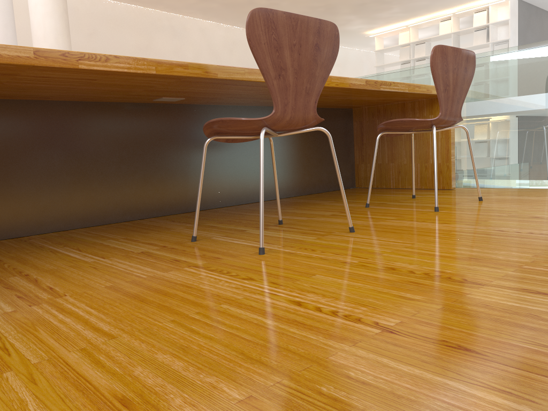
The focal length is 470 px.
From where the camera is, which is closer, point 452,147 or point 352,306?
point 352,306

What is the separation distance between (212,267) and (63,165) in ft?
3.79

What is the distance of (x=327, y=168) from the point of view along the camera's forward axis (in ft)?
10.5

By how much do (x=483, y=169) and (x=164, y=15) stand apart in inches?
282

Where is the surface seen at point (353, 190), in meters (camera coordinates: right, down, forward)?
(0.53, -0.10, 3.18)

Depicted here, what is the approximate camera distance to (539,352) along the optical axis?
637 mm

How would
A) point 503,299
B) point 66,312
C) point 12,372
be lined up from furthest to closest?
point 66,312 → point 503,299 → point 12,372

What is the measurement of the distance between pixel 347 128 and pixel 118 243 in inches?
80.7

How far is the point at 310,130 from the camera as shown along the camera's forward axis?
1562 mm

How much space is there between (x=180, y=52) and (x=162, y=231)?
295 inches

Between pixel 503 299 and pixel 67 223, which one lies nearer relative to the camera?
pixel 503 299

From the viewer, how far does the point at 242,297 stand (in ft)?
3.15

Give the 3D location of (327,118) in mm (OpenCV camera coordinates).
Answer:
(354, -582, 3159)

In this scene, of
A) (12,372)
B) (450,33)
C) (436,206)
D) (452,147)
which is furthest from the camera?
(450,33)

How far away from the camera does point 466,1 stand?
845 cm

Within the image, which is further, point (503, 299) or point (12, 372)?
point (503, 299)

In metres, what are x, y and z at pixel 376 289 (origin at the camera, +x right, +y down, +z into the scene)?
(0.21, 0.17, 0.96)

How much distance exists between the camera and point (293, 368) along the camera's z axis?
0.63 metres

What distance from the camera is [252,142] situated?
2741 millimetres

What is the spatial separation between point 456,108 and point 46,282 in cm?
180

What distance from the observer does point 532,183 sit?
265 cm

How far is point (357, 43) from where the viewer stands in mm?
11315

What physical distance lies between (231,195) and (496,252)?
65.4 inches
